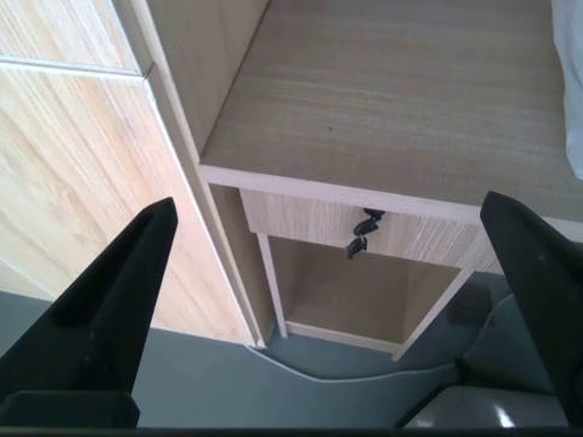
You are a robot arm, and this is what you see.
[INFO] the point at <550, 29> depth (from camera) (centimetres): 46.3
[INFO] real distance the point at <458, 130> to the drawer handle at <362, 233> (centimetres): 13.5
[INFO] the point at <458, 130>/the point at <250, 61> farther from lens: point at <250, 61>
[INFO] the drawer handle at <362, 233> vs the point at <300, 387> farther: point at <300, 387>
